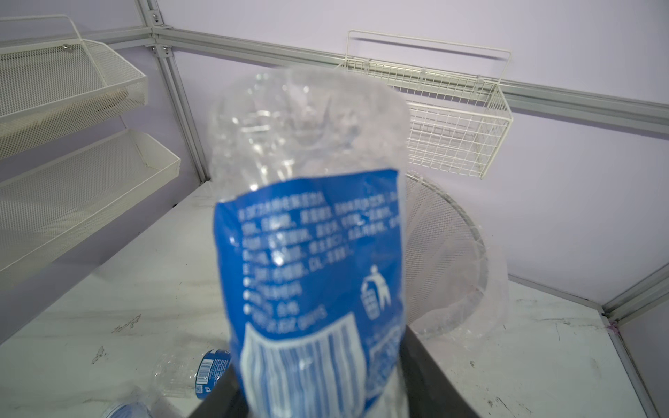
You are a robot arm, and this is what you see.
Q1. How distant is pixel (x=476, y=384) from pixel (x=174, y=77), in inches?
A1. 37.3 in.

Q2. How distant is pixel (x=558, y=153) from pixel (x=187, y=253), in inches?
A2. 32.2 in.

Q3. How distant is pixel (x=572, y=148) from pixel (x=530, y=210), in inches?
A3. 5.4 in.

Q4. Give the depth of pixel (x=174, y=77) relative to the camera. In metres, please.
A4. 0.629 m.

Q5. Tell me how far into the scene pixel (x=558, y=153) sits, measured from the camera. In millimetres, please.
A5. 426 mm.

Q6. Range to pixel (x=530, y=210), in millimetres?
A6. 502 mm.

